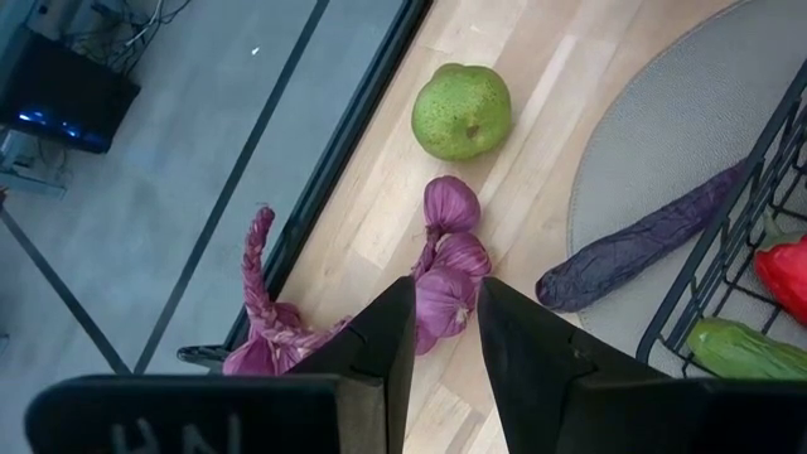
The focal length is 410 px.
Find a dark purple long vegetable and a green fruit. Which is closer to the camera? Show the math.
Dark purple long vegetable: at (609, 262), depth ≈ 27.1 cm
Green fruit: at (460, 112), depth ≈ 31.1 cm
Comparison: 27.1 < 31.1
Closer: dark purple long vegetable
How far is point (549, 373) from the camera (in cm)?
6.5
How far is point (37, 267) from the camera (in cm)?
263.6
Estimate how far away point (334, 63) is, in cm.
177.6
